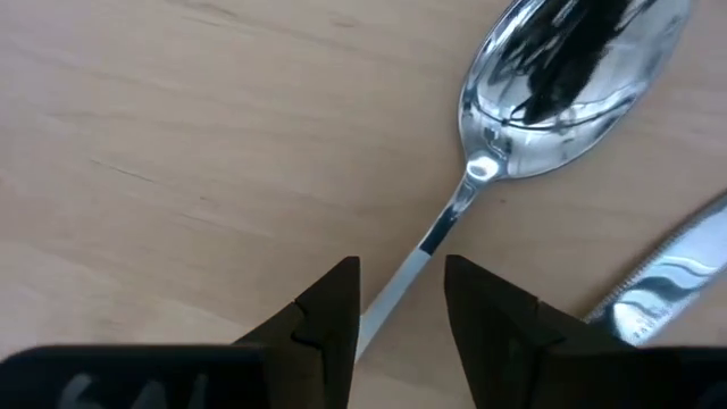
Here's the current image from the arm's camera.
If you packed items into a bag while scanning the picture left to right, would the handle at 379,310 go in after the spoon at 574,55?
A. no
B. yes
A

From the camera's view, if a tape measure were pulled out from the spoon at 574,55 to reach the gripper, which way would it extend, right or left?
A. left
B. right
A

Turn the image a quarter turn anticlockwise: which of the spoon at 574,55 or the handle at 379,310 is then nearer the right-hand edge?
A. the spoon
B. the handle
B

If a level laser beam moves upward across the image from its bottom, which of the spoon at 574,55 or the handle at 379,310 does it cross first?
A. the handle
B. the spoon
A

